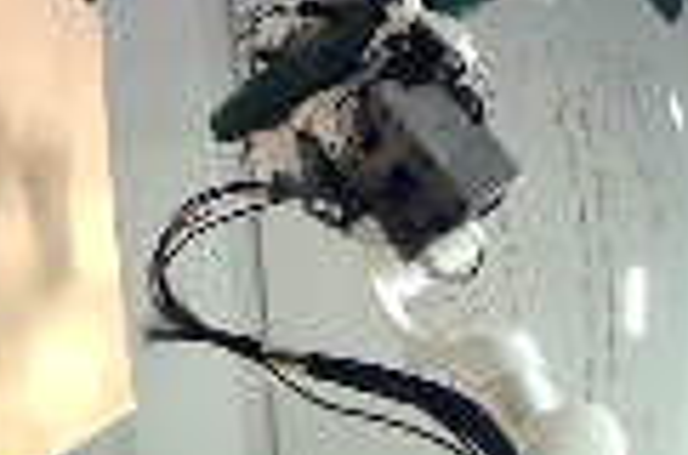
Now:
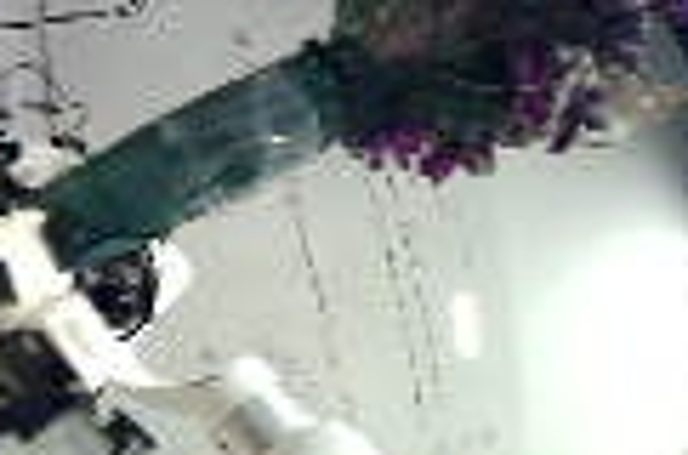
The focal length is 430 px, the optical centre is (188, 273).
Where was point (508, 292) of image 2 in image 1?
out of view
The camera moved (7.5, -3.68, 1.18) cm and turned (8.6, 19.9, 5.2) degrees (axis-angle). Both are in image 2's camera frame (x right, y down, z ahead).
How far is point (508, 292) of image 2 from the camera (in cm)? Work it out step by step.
Same point in image 1: out of view, so can't triangulate
Estimated depth ~ 108.5 cm
